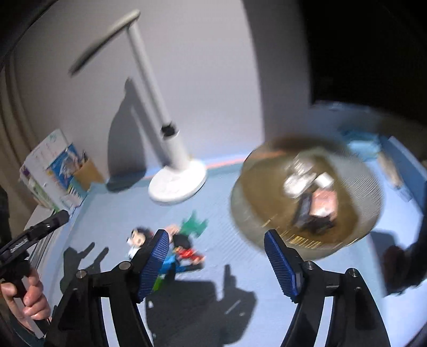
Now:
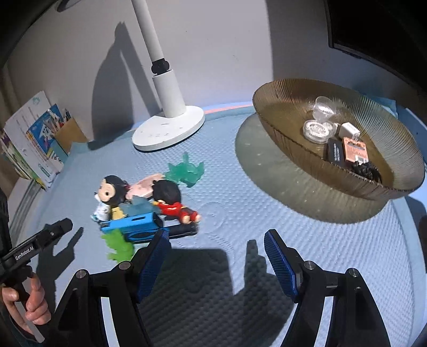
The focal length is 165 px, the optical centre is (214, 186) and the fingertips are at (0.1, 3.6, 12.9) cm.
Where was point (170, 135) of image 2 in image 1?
[180, 193]
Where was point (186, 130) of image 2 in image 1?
[193, 189]
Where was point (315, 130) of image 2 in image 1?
[292, 186]
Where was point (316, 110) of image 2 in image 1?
[296, 166]
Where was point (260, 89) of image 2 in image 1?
[251, 154]
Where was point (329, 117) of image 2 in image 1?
[307, 171]
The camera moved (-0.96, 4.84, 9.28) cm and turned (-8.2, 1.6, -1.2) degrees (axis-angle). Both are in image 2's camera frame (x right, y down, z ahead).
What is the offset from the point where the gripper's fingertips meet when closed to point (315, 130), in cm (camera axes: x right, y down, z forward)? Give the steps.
Match in image 1: (292, 186)
Lens distortion: too large to triangulate
Depth by eye ≈ 21.3 cm
Right of the camera ≈ 16.0 cm
Down from the camera ≈ -8.8 cm
From the fingertips = (right, down, depth) − fingertips = (16.0, -8.8, 21.3) − (0.1, 3.6, 12.9) = (15.9, -12.4, 8.4) cm
Would the fingertips close on that exact spot? no
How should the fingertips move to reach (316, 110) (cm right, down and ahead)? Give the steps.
Match in image 1: (296, 166)
Lens distortion: too large to triangulate
Depth by eye ≈ 22.7 cm
Right of the camera ≈ 18.1 cm
Down from the camera ≈ -13.4 cm
From the fingertips = (right, down, depth) − fingertips = (18.1, -13.4, 22.7) − (0.1, 3.6, 12.9) = (18.0, -17.0, 9.8) cm
Would the fingertips close on that exact spot? no
